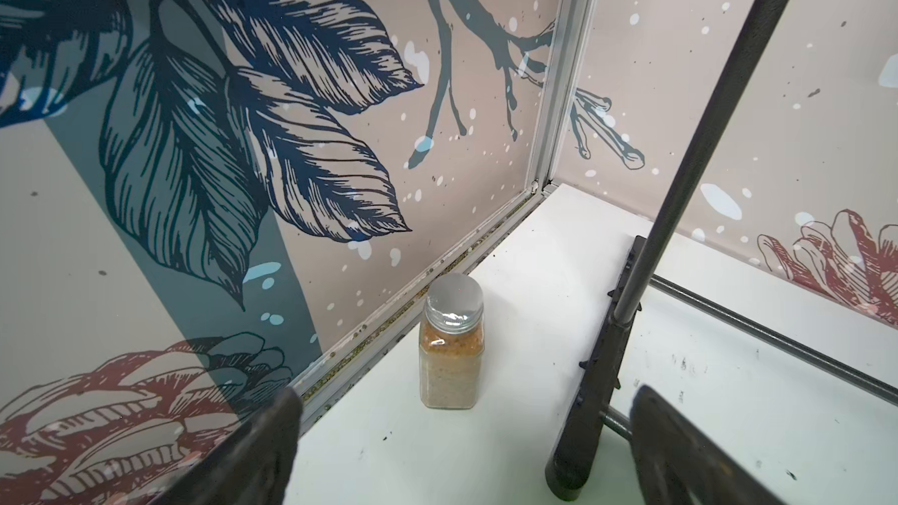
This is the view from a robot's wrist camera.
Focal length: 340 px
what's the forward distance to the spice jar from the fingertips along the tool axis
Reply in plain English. Estimated 114 mm.
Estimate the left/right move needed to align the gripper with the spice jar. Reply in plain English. 9 mm to the left or so.
